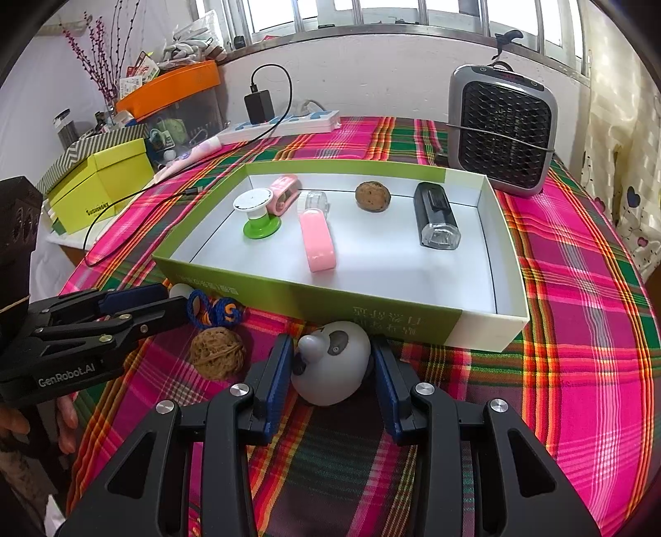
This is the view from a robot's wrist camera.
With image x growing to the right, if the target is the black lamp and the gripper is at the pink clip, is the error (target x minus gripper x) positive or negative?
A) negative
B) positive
B) positive

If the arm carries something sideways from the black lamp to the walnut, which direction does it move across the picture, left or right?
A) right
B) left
B) left

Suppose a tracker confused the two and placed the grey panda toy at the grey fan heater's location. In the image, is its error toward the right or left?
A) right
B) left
A) right

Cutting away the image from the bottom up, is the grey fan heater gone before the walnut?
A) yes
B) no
B) no

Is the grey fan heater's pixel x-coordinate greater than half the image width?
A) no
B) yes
B) yes

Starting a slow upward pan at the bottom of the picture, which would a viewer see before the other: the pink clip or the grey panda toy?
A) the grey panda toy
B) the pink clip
A) the grey panda toy

